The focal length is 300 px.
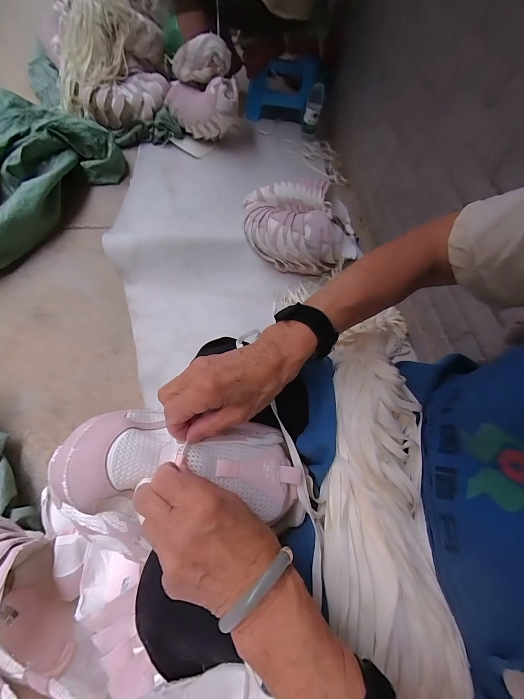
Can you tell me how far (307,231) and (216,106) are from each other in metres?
0.671

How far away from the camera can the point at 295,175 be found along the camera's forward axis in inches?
55.54

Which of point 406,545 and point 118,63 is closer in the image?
point 406,545

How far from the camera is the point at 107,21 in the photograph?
1.182 meters

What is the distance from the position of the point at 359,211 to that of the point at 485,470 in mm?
1135

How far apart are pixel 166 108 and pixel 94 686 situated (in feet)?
5.782

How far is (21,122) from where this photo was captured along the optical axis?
1055 mm

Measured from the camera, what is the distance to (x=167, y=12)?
126.8cm

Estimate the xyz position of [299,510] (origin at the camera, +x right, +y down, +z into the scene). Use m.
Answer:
(0.040, 0.174, 0.328)

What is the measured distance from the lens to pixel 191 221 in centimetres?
120.4

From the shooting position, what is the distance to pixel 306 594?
20.3 cm

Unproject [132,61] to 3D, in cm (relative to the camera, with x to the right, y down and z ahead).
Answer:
(-54.5, -120.6, 127.2)

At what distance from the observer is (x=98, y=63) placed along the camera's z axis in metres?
1.243

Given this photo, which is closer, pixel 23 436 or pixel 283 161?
pixel 23 436

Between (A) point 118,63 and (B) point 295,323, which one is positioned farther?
(A) point 118,63

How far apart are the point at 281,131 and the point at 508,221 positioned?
149.8 centimetres

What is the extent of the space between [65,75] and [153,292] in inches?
45.19

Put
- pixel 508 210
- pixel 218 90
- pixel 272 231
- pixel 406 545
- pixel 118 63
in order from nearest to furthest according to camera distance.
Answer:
pixel 508 210, pixel 406 545, pixel 272 231, pixel 218 90, pixel 118 63

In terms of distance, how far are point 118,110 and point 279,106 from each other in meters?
0.758

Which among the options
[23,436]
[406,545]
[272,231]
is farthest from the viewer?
[272,231]

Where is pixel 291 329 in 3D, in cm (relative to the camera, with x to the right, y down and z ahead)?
(2.7, -1.8, 27.7)

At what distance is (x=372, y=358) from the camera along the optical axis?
350 millimetres

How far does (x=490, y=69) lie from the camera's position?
2.305ft
